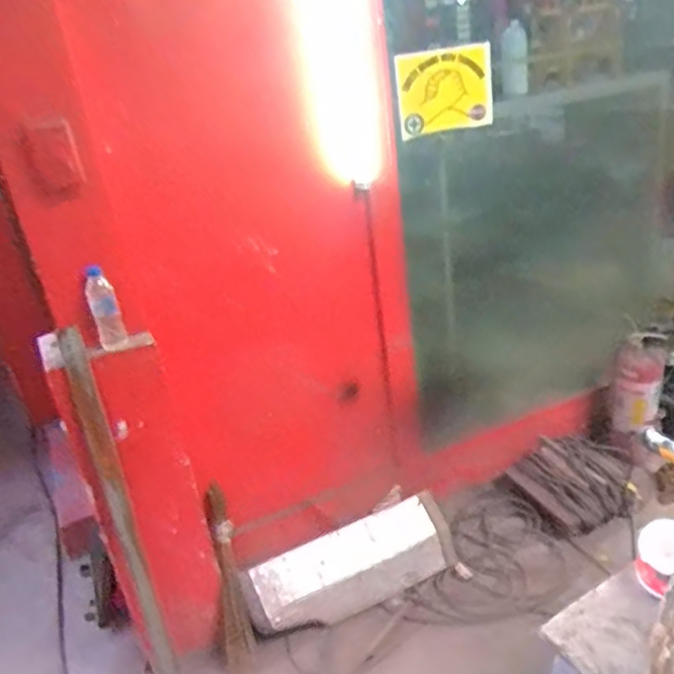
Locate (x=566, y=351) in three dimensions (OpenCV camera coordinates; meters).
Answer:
(0.762, 0.050, 2.109)

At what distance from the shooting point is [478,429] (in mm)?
2030

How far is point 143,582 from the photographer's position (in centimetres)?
174.4

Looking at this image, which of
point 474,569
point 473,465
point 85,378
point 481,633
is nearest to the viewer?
point 85,378

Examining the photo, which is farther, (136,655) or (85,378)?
(136,655)

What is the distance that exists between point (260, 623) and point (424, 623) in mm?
441

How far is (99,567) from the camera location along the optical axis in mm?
2056

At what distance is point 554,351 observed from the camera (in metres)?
2.101

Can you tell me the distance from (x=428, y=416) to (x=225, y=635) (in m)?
0.852

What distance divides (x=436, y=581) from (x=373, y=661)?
0.972ft

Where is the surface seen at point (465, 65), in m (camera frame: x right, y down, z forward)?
(0.332, -0.700, 1.668)

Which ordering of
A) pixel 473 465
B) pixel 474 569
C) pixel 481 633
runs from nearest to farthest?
pixel 481 633, pixel 474 569, pixel 473 465

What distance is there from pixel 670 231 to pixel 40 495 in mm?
2482

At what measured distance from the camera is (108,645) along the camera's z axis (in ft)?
5.999

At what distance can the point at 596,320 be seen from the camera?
212.5cm

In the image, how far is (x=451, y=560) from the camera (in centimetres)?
183.2

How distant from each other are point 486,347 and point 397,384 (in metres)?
0.346

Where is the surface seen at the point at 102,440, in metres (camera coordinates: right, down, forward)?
(-0.533, 0.238, 1.471)

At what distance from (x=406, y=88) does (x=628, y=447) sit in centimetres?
129.0

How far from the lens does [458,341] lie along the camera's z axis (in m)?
2.046

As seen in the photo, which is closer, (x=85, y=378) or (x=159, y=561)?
(x=85, y=378)

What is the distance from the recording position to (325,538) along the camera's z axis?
5.921 ft

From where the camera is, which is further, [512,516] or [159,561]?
[512,516]
